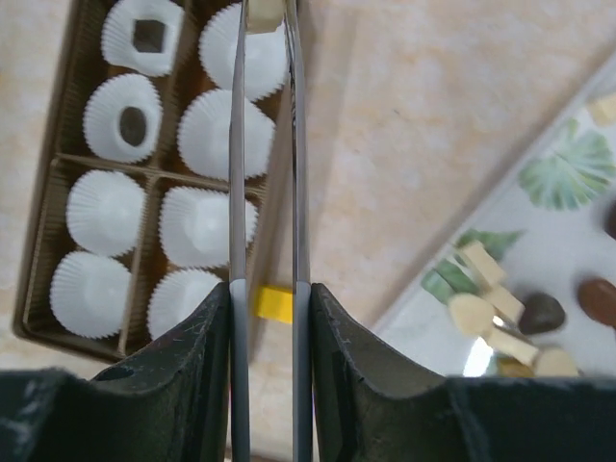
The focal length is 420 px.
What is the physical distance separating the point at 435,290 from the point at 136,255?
247mm

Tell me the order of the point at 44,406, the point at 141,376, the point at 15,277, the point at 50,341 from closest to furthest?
the point at 44,406
the point at 141,376
the point at 50,341
the point at 15,277

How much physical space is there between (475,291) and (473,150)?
114 millimetres

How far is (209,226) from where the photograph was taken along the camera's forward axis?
0.36 metres

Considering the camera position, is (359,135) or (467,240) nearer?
(467,240)

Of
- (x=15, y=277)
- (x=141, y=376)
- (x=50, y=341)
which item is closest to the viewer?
(x=141, y=376)

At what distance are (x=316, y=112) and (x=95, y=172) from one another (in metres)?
0.20

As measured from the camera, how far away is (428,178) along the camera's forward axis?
35.2 centimetres

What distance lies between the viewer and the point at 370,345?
9.1cm

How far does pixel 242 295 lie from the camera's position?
0.421 ft

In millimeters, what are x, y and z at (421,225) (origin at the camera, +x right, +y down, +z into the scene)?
(94, -4, 352)

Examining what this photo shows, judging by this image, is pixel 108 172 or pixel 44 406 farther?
pixel 108 172

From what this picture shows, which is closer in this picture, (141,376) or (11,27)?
(141,376)

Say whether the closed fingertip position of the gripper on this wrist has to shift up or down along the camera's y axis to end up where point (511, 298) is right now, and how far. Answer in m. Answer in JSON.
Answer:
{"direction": "down", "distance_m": 0.029}

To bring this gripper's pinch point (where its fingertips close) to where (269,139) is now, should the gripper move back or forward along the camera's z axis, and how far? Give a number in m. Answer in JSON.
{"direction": "forward", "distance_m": 0.197}

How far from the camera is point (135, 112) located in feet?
1.22

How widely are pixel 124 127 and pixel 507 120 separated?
331mm

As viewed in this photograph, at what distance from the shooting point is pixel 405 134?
35.5 cm

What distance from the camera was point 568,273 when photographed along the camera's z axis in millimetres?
329

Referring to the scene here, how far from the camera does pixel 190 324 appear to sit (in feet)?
0.33

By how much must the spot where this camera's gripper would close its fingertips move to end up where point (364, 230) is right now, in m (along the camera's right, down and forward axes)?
(0.060, -0.022, 0.209)

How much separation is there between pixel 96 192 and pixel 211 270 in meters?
0.14

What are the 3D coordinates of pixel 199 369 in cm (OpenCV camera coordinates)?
(-2.0, 2.5, 7.4)

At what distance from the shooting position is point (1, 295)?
1.316 feet

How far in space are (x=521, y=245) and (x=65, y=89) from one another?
395mm

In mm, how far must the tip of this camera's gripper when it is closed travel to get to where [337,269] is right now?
215

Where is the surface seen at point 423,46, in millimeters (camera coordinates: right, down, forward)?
(97, -155, 356)
